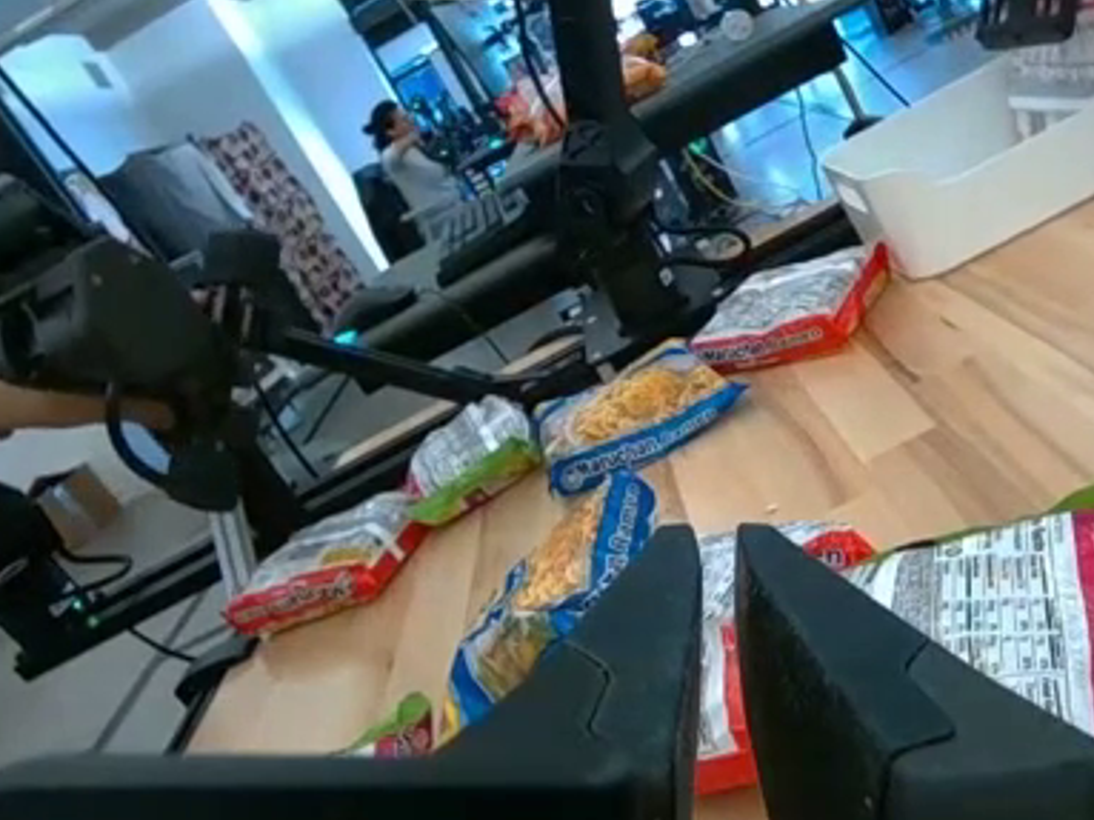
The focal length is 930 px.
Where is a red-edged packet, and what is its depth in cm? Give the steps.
Position in the image: (792, 312)
Endpoints: (696, 337), (881, 289)
Size in pixels = √((881 − 696)² + (337 − 289)²) = 191 px
Real size ≈ 13.0 cm
Distance = focal length × real size / size in pixels = 930 × 13.0 / 191 = 63.3 cm
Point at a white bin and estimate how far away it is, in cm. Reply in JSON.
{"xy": [949, 184], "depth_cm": 58.7}
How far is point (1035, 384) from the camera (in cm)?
44.6
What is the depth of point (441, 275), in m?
1.072
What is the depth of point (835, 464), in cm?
47.1
